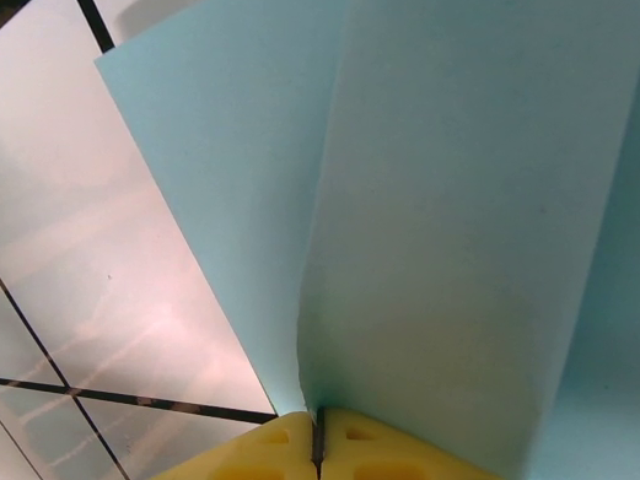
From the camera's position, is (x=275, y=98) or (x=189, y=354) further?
(x=189, y=354)

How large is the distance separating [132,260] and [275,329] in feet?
0.13

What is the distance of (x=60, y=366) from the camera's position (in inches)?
6.35

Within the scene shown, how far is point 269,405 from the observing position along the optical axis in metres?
0.11

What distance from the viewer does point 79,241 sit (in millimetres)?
118

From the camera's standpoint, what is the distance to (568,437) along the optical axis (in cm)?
7.4

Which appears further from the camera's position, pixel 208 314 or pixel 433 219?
pixel 208 314

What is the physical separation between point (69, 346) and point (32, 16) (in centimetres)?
10.0

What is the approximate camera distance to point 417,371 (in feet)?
0.24

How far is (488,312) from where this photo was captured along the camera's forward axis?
2.60 inches

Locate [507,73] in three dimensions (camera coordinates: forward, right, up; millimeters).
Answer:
(54, 21, 18)

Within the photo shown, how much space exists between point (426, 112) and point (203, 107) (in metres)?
0.04

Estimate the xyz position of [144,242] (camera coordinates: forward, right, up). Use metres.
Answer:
(0.105, -0.038, -0.001)

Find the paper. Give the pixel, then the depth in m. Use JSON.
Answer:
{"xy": [468, 205], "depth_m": 0.062}

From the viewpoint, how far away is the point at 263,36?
2.72 inches

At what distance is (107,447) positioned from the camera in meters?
0.18

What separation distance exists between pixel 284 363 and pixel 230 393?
24mm

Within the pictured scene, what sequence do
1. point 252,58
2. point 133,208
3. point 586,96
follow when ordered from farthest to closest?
point 133,208
point 252,58
point 586,96
